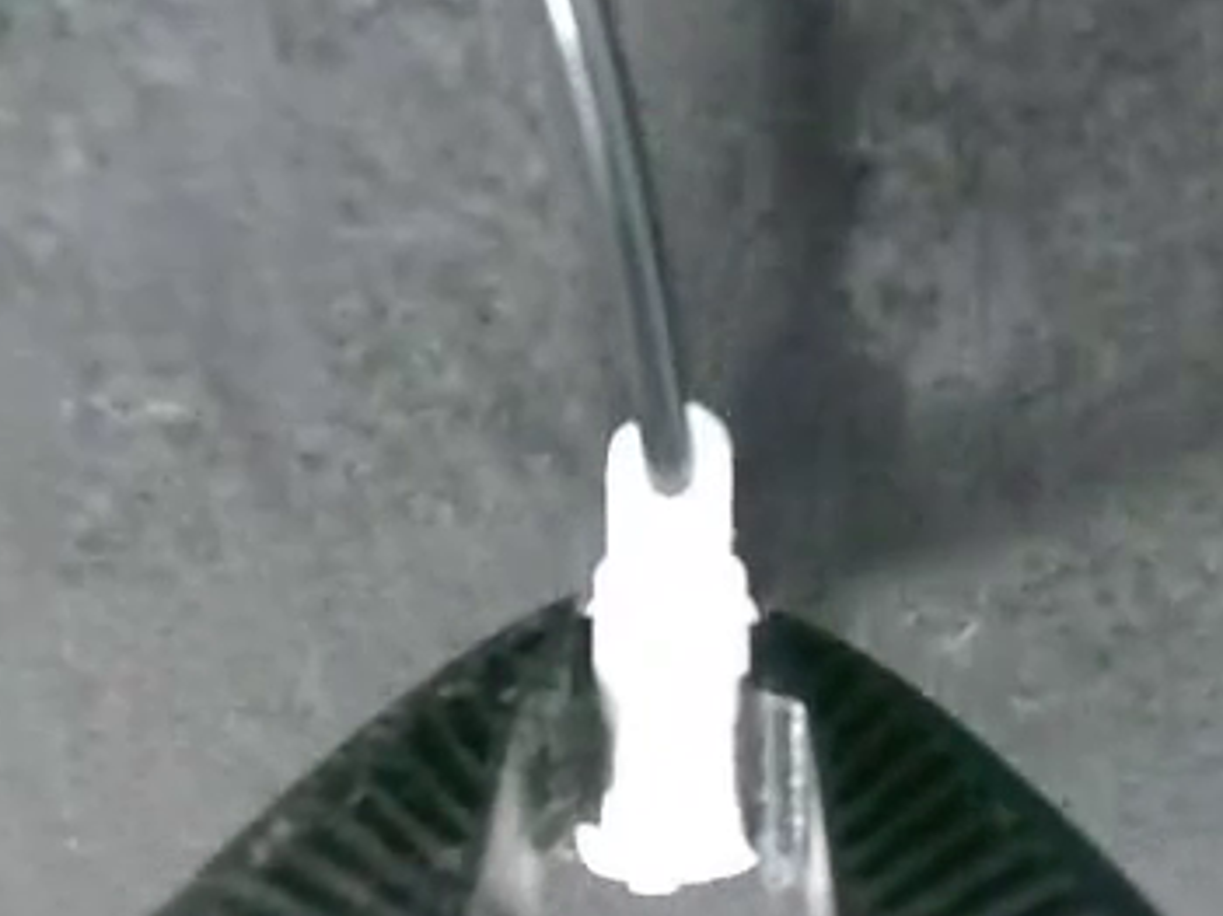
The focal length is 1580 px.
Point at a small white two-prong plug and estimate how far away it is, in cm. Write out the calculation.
Pixel: (672, 721)
Edge pixels: (591, 649), (748, 651)
Apparent size = sqrt((748 - 591)**2 + (651 - 649)**2) = 157 px
Real size ~ 1.2 cm
Depth = focal length * real size / apparent size = 1580 * 1.2 / 157 = 12.1 cm
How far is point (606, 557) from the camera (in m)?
0.122
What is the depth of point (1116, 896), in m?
0.097
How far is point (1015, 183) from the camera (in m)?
0.097
